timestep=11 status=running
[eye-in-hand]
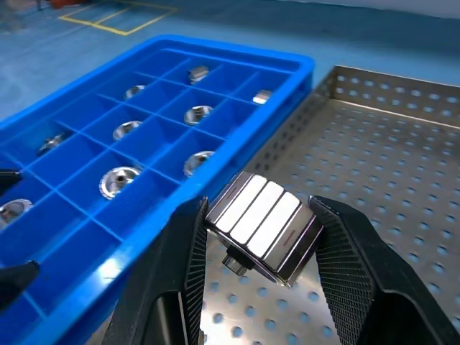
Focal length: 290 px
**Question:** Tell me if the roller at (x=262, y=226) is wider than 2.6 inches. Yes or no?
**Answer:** No

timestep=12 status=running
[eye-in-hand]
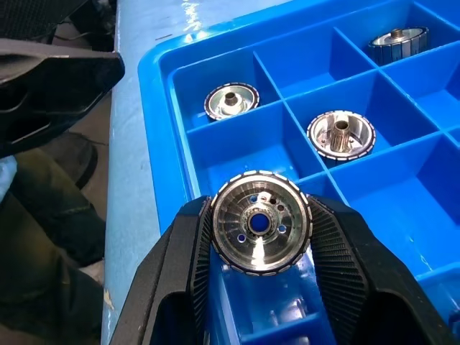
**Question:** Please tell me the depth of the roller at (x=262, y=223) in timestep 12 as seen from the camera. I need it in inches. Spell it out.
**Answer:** Four inches

